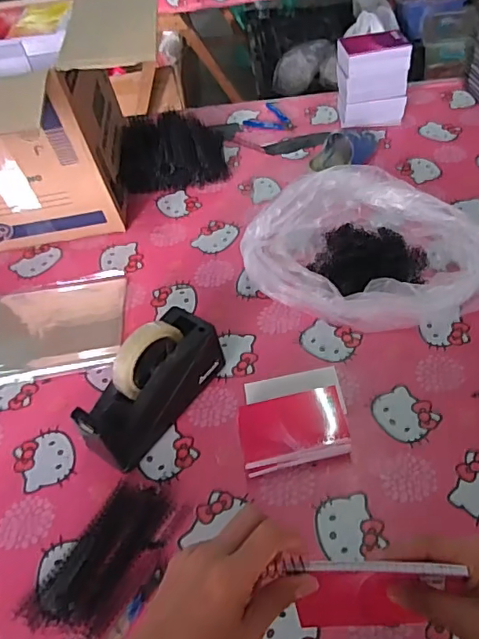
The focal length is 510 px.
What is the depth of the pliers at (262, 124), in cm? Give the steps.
Opposite edges: (242, 124), (293, 125)
Actual size across the view ≈ 11.5 cm
Size in pixels = √((293 − 242)² + (125 − 124)²) = 51 px
Distance from the camera = focal length × actual size ÷ size in pixels = 510 × 11.5 ÷ 51 = 115.0 cm
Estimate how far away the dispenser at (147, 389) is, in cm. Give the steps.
Opposite edges: (205, 320), (91, 448)
Actual size across the view ≈ 22.3 cm
Size in pixels = √((205 − 91)² + (448 − 320)²) = 171 px
Distance from the camera = focal length × actual size ÷ size in pixels = 510 × 22.3 ÷ 171 = 66.5 cm
